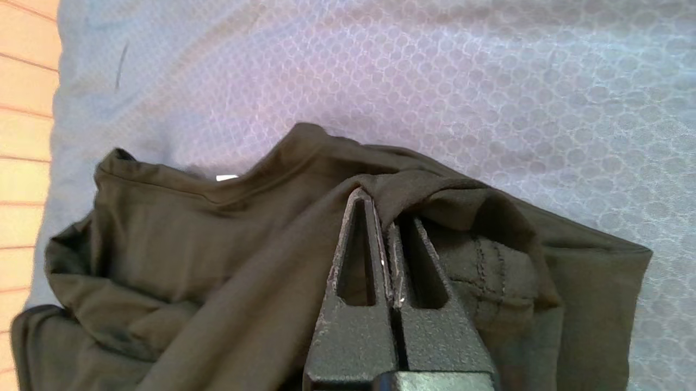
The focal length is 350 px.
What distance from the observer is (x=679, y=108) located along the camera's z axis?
0.133m

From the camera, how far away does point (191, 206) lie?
0.833 feet

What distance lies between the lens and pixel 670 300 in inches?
5.16

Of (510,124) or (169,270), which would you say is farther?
(169,270)

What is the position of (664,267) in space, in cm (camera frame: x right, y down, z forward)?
(12.0, 2.7, 13.3)

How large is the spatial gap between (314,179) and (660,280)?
16.1 cm

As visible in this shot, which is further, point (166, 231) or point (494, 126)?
point (166, 231)

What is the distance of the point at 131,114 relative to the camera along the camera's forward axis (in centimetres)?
30.3

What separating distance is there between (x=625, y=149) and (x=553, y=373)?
0.315ft

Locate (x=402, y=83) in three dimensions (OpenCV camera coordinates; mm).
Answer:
(28, -62, 191)

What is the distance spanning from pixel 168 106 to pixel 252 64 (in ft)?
0.292

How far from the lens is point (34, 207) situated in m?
0.372

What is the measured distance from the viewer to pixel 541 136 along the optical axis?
0.155m

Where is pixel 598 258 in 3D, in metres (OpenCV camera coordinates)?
(0.101, 0.025, 0.140)

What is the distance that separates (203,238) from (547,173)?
0.705 feet

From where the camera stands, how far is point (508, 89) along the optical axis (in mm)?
164

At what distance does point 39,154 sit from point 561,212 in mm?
480

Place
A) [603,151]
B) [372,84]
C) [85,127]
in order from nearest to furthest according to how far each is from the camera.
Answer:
1. [603,151]
2. [372,84]
3. [85,127]

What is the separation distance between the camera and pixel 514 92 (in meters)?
0.162

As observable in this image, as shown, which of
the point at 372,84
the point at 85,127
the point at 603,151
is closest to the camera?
the point at 603,151

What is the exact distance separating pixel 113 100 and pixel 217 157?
0.505ft

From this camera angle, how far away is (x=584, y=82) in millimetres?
149

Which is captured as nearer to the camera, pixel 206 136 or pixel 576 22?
pixel 576 22
